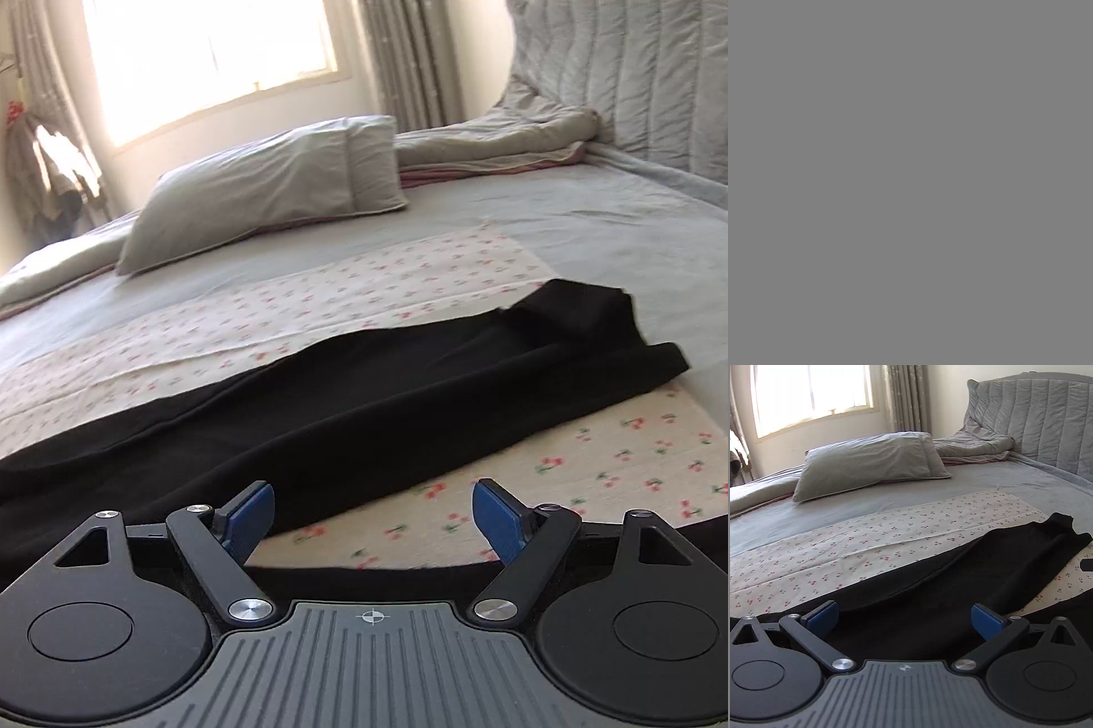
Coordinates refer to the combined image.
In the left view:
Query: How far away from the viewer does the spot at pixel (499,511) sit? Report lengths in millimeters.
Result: 103 millimeters
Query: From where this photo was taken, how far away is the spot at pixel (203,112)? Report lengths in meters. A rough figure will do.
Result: 1.96 meters
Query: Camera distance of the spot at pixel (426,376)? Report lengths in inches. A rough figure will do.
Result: 13 inches
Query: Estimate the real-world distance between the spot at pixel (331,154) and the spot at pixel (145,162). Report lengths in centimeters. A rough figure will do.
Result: 194 centimeters
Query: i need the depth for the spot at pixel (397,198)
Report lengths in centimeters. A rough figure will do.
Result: 75 centimeters
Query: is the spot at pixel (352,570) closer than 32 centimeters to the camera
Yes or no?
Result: yes
